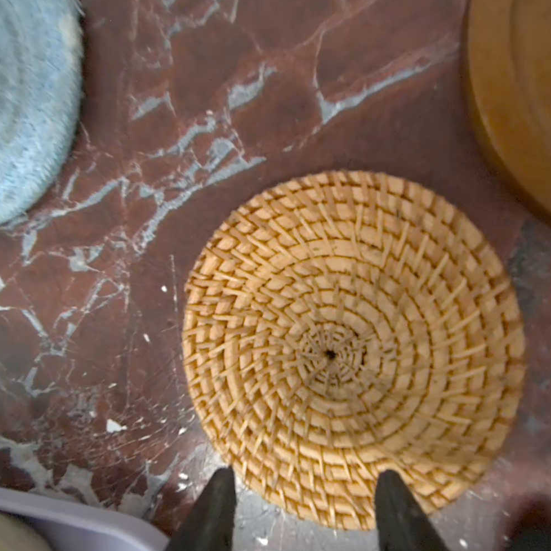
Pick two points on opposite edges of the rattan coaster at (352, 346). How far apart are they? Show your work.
Physical span ≈ 10.7 cm
Opposite edges: (189, 393), (518, 304)
Span in pixels = √((518 − 189)² + (393 − 304)²) = 341 px
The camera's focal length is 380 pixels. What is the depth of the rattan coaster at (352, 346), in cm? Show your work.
Distance = focal length × physical span ÷ span in pixels = 380 × 10.7 ÷ 341 = 11.9 cm
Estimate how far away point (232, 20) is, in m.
0.120
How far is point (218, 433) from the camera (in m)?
0.129
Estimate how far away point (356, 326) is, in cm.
11.7
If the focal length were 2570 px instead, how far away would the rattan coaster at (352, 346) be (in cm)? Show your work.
Distance = focal length × physical span ÷ span in pixels = 2570 × 10.7 ÷ 341 = 80.6 cm
